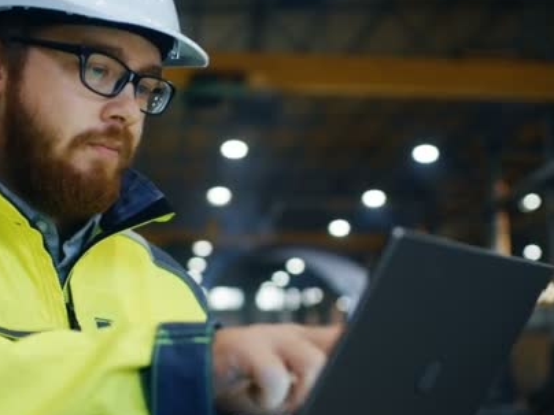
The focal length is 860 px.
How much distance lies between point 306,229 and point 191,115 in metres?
4.01

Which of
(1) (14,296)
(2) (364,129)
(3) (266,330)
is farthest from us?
(2) (364,129)

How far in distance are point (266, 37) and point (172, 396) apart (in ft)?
36.8

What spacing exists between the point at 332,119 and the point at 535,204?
3.99 metres

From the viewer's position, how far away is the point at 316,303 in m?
22.7

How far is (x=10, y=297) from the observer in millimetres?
1273

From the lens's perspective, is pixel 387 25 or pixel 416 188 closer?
pixel 387 25

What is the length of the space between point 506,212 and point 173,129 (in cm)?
576

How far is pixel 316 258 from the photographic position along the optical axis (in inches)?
645

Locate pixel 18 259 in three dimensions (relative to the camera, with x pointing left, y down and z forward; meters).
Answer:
(0.41, 0.08, 1.35)

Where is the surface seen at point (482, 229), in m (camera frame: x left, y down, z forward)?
(-3.48, 0.37, 14.63)

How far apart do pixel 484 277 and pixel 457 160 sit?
15023mm

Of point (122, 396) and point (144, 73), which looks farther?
point (144, 73)

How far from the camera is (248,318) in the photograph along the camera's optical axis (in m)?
24.7

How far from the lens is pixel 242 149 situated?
8.45 m

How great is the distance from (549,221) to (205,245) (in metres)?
6.61

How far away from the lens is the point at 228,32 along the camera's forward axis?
11414 millimetres

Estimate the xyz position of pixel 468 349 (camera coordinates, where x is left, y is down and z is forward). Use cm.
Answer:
(-20, 15, 89)

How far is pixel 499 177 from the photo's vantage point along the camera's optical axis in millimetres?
13859

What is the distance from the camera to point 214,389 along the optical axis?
75 cm

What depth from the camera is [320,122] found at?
1457 cm

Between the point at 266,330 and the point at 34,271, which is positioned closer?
the point at 266,330

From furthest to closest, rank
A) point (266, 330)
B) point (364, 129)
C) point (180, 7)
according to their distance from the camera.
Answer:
1. point (364, 129)
2. point (180, 7)
3. point (266, 330)
